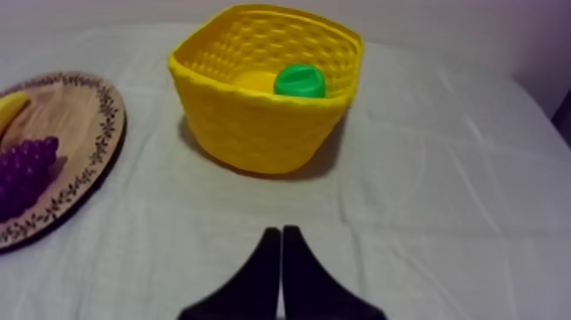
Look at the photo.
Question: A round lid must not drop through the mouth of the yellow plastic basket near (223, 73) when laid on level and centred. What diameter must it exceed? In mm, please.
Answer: Around 215 mm.

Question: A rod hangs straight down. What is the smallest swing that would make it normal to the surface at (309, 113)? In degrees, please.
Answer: Around 84 degrees.

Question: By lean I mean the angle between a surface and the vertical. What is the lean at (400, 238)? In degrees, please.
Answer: Around 90 degrees.

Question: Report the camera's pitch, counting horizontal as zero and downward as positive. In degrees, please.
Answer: Around 45 degrees.

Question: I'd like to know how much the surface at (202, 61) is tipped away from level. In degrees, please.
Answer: Around 80 degrees.

